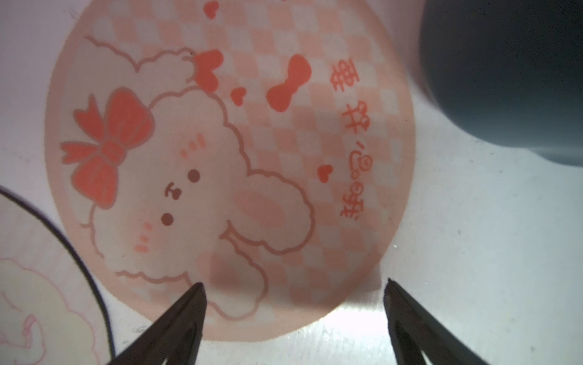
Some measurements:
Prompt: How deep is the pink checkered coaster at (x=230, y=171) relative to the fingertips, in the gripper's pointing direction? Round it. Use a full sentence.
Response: Depth-wise, along the approach, the pink checkered coaster at (x=230, y=171) lies in front of the fingers by 0.03 m.

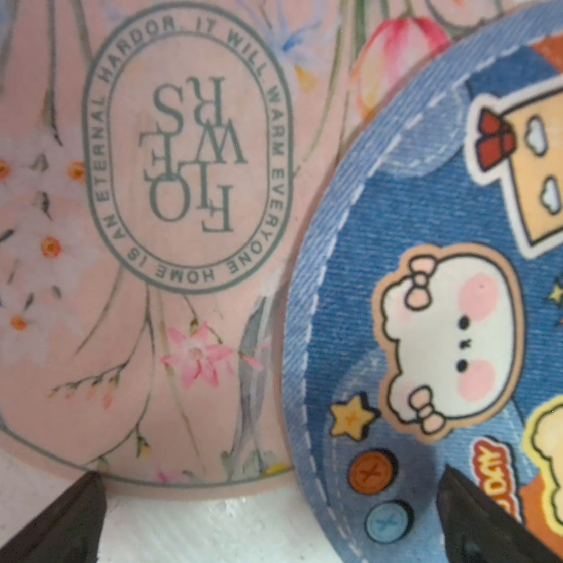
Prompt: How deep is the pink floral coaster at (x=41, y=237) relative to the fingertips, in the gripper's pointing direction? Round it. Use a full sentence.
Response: Depth-wise, along the approach, the pink floral coaster at (x=41, y=237) lies in front of the fingers by 0.02 m.

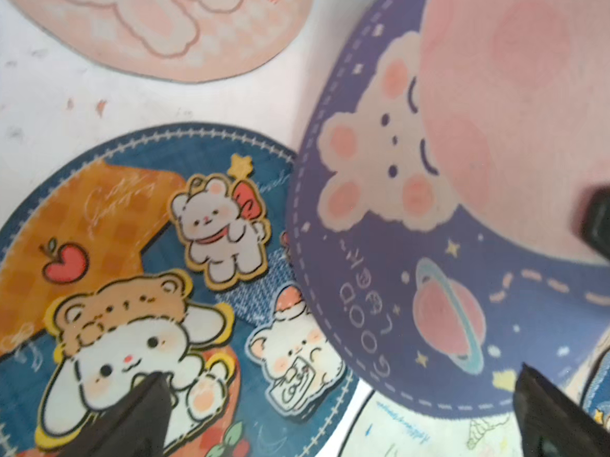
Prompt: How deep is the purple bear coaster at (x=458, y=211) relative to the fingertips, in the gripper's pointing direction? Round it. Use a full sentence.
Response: Depth-wise, along the approach, the purple bear coaster at (x=458, y=211) lies in front of the fingers by 0.05 m.

